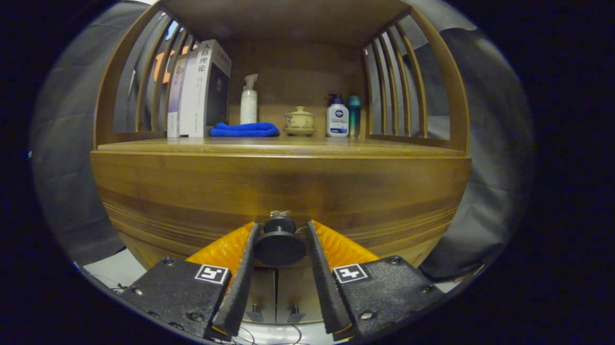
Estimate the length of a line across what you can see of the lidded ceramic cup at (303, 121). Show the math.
Physical span ~ 7.7 cm
Opposite edges: (285, 121), (313, 121)
Span in pixels = 313 - 285 = 28 px
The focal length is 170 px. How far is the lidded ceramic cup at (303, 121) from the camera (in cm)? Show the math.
Depth = focal length * physical span / span in pixels = 170 * 7.7 / 28 = 46.8 cm
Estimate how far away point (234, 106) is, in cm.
50.8
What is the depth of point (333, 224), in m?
0.156
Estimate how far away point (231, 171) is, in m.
0.147
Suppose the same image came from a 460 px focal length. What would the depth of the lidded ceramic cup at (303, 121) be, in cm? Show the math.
Depth = focal length * physical span / span in pixels = 460 * 7.7 / 28 = 126.5 cm
